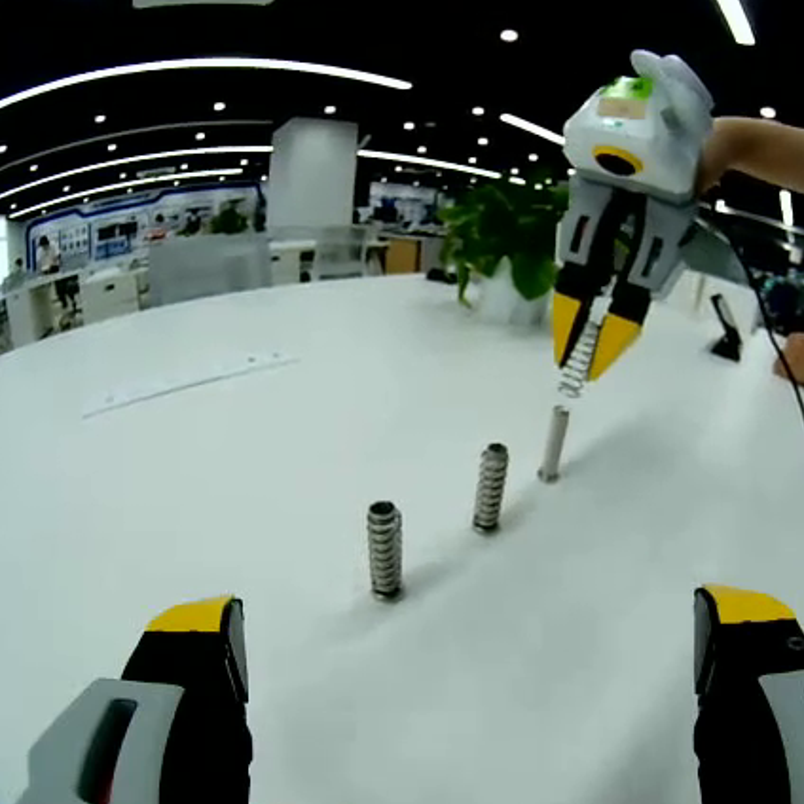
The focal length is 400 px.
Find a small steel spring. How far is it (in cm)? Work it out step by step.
Location: (575, 370)
Opposite edges: (565, 395), (596, 323)
Size in the image = √((596 - 565)² + (395 - 323)²) = 78 px
Physical size ≈ 5.2 cm
Depth = focal length × physical size / size in the image = 400 × 5.2 / 78 = 26.7 cm
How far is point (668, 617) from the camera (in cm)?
18.3
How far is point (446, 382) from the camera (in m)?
0.454
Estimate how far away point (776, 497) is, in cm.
28.8
